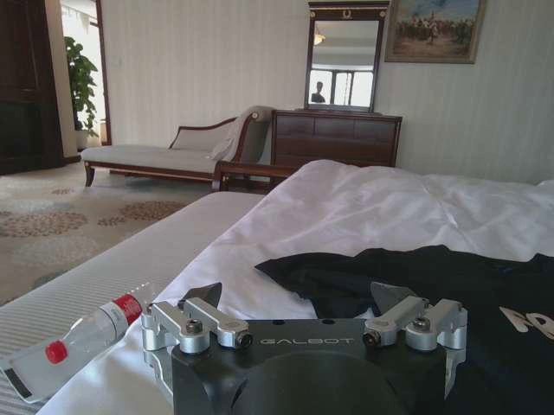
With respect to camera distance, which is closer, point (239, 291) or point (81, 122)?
point (239, 291)

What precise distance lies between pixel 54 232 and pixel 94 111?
3579 millimetres

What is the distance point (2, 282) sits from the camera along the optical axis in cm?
163.3

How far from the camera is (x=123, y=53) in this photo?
150.25 inches

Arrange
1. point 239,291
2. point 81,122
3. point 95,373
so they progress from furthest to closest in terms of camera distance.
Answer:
point 81,122 → point 239,291 → point 95,373

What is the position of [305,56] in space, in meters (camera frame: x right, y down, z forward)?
(0.268, -1.575, 3.438)

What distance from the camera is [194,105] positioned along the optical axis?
12.491 feet

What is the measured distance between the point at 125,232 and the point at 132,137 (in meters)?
2.097

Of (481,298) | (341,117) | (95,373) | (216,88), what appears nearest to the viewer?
(95,373)

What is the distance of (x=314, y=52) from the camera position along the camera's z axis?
11.056 feet

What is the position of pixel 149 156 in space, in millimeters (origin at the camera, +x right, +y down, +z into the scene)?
(-1260, -548, 3319)

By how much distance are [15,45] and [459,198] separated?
4687 mm

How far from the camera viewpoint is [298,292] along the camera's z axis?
0.427 metres

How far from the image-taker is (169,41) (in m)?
3.680

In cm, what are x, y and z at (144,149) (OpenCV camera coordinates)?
(-146.2, -68.7, 370.1)

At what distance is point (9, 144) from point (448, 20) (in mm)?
4732

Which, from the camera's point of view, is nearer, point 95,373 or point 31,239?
point 95,373

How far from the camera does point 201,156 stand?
3401 mm

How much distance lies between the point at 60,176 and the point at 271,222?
3.990m

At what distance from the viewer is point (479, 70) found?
314.9 centimetres

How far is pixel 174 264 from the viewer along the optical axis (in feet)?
3.058

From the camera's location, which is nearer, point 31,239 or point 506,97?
point 31,239

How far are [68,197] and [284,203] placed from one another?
114.96 inches
